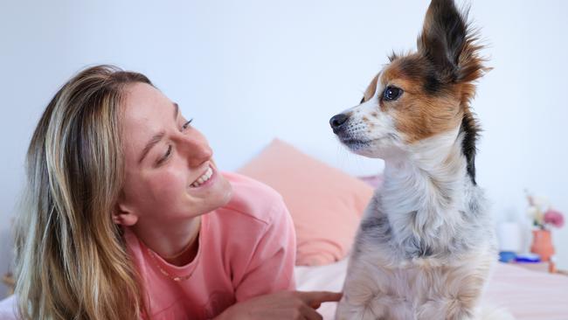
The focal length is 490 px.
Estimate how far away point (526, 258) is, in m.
3.103
